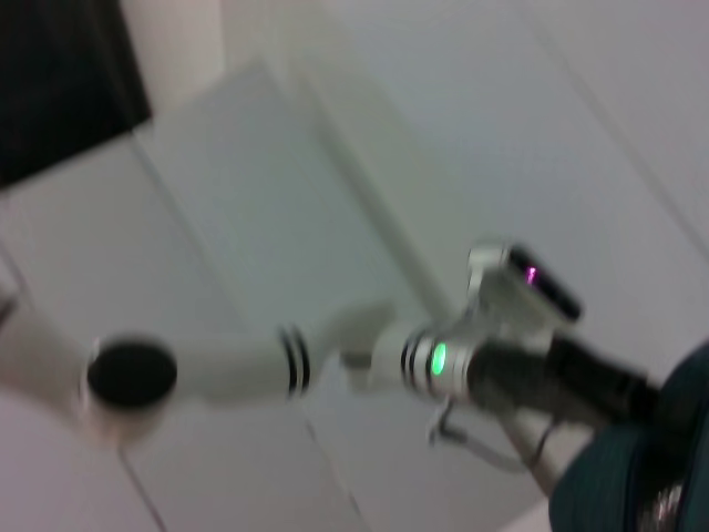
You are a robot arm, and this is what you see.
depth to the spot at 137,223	157 cm
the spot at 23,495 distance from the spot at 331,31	116 cm
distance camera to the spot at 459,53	91 cm
